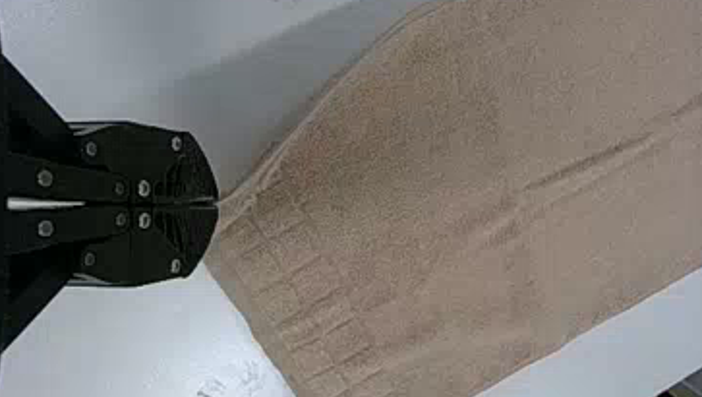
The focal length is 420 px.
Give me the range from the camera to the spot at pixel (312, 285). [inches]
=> approximately 11.5 inches
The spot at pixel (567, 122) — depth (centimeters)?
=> approximately 30.5 centimeters
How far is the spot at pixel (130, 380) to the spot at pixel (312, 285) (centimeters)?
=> approximately 13.5 centimeters
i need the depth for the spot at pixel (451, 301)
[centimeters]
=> approximately 33.4 centimeters
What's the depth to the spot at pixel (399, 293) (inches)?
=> approximately 12.5 inches
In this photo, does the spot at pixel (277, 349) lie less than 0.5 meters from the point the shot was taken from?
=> yes
